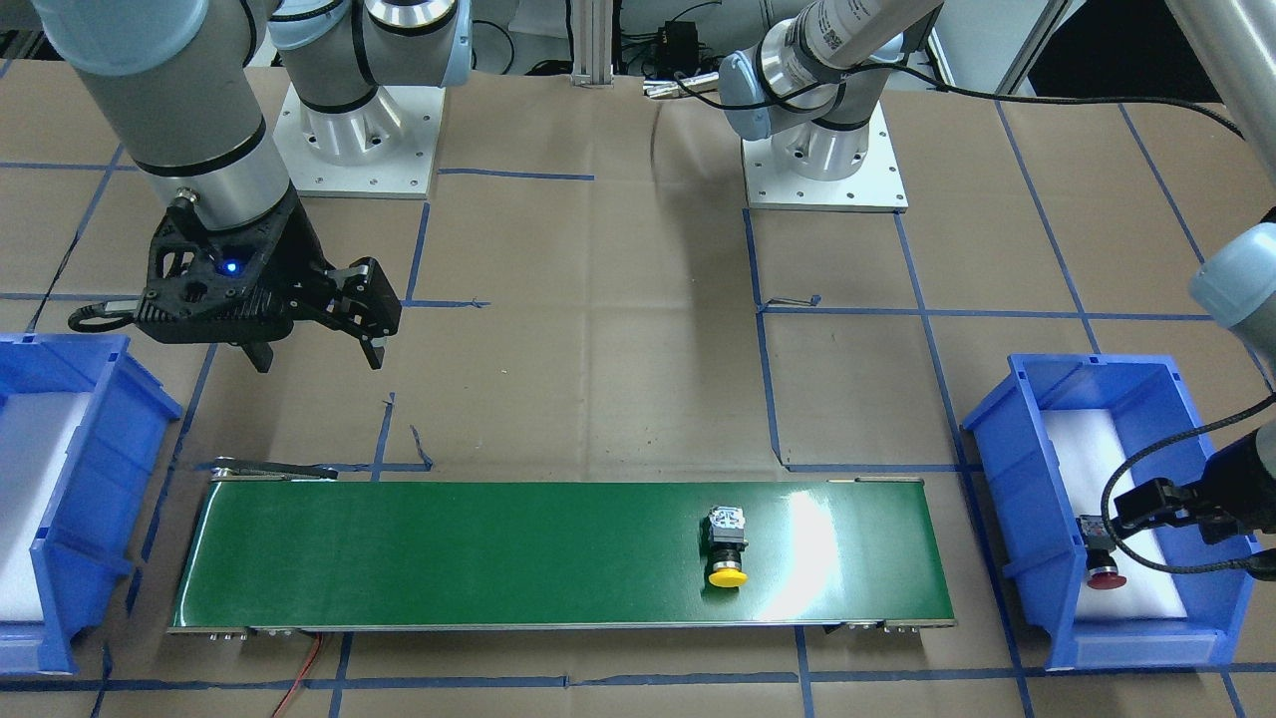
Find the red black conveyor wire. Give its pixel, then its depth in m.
(317, 635), 0.721 m
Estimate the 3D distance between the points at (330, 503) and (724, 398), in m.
0.483
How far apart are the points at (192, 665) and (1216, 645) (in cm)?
106.7
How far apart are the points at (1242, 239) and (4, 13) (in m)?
0.842
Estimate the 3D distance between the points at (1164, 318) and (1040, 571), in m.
0.509
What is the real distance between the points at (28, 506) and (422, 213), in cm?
58.6
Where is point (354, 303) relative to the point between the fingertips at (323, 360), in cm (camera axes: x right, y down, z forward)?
4.4, -4.4, -4.3
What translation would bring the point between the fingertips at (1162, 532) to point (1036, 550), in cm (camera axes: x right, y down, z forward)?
-9.5, 3.5, 5.7
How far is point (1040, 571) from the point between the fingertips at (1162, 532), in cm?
12.2
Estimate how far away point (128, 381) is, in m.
0.764
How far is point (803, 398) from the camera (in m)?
0.917
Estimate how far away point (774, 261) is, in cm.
103.2
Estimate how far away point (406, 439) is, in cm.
86.3
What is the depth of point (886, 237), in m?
1.065
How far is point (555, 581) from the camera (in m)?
0.719
